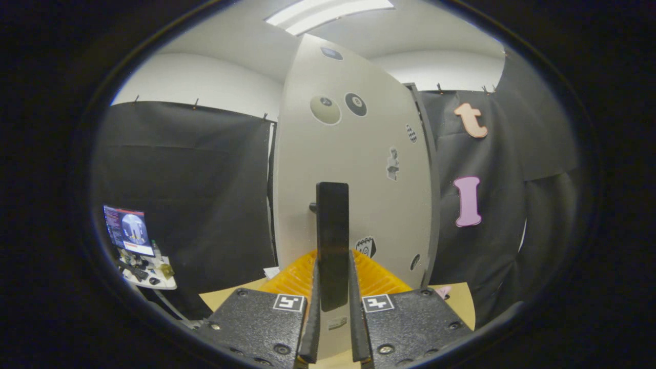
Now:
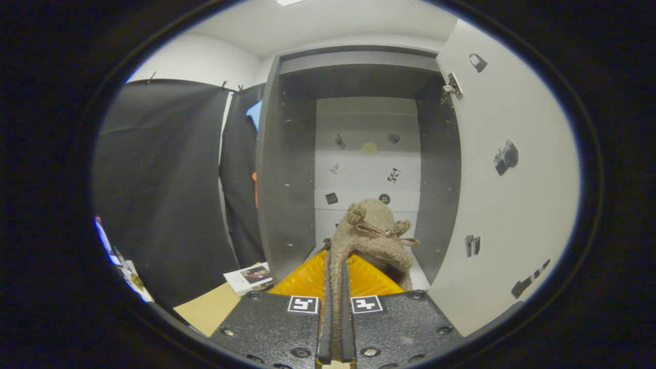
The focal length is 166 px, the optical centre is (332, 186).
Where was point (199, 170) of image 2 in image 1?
[250, 188]
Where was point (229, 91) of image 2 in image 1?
[271, 122]
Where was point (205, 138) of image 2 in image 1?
[254, 162]
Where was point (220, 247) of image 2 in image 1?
[263, 253]
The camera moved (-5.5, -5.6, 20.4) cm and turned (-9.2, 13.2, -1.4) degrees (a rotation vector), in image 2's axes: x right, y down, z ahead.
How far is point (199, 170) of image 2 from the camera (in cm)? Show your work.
Same point in image 1: (250, 188)
Lens distortion: too large to triangulate
Estimated depth ≈ 73.4 cm
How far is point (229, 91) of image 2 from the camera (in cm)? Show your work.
Same point in image 1: (271, 122)
Lens distortion: too large to triangulate
Estimated depth ≈ 80.4 cm
